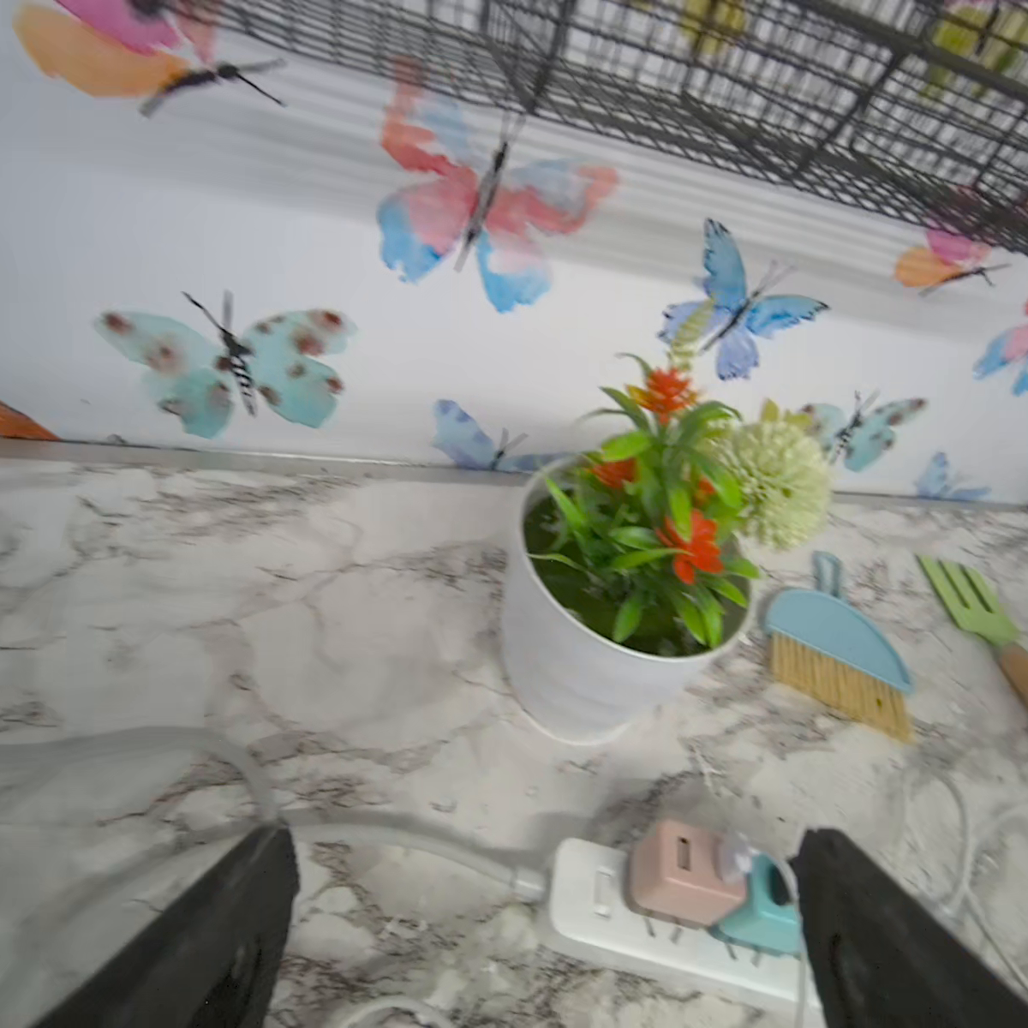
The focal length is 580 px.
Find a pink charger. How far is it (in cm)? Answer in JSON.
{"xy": [678, 887], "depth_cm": 24.9}
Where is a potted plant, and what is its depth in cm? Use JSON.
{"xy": [627, 576], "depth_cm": 25.7}
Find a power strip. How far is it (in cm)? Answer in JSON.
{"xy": [593, 926], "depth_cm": 26.7}
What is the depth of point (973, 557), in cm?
60.9
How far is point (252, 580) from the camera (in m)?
0.36
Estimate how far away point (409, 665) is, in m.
0.35
